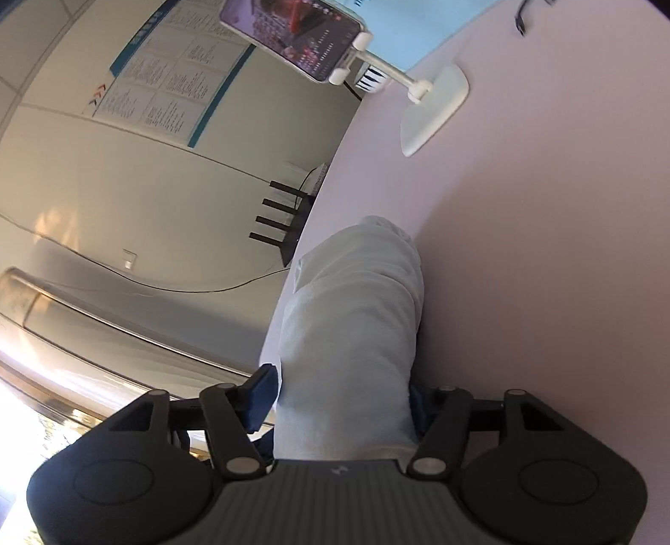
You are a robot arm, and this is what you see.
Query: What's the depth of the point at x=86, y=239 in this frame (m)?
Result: Roughly 1.226 meters.
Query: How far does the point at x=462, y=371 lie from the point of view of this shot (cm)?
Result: It's roughly 13.9 centimeters from the lens.
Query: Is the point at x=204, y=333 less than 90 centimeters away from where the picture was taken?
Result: No.
